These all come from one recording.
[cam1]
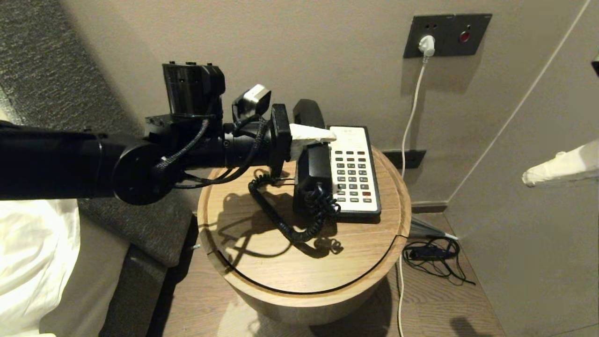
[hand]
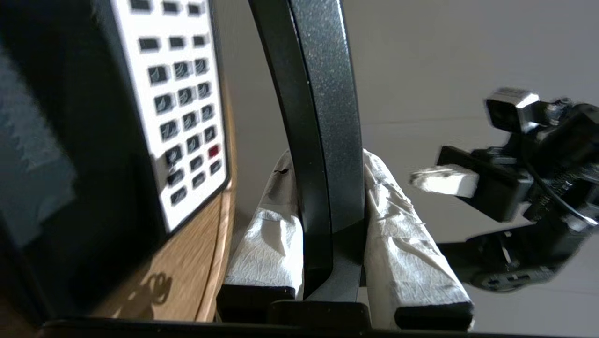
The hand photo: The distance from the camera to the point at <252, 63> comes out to 728 millimetres.
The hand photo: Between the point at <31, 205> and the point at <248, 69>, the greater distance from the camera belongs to the point at <248, 69>.
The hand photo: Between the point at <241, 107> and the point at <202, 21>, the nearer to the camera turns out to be the point at <202, 21>.
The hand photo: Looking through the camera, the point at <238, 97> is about 782 millimetres away.
